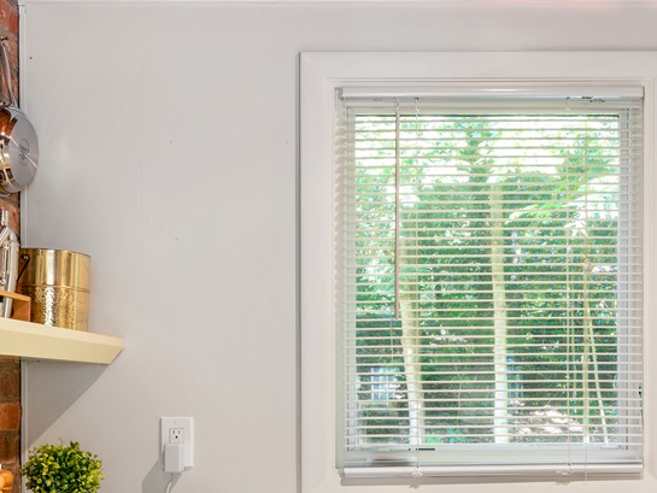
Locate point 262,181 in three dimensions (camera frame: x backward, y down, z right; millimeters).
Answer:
(-2894, -157, -157)

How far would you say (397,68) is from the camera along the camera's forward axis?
2858 mm

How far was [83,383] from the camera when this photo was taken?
2883mm

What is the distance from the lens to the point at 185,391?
2882 millimetres

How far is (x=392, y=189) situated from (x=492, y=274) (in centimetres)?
32

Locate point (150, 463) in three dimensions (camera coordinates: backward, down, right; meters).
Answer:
(-2.87, 0.50, -0.41)

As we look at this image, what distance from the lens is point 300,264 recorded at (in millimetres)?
2863

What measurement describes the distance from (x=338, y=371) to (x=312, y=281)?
228 millimetres

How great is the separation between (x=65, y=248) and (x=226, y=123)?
484mm

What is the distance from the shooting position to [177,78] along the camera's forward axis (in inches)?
115

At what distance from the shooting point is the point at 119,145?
9.60 feet

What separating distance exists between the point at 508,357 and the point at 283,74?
2.85 ft

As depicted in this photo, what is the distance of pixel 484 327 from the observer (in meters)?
2.88

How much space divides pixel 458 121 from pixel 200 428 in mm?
954

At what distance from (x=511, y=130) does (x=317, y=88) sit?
481 mm

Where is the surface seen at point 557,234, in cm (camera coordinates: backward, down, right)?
(-287, -3, 55)

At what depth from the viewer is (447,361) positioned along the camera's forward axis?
113 inches

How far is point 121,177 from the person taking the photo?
2918 mm
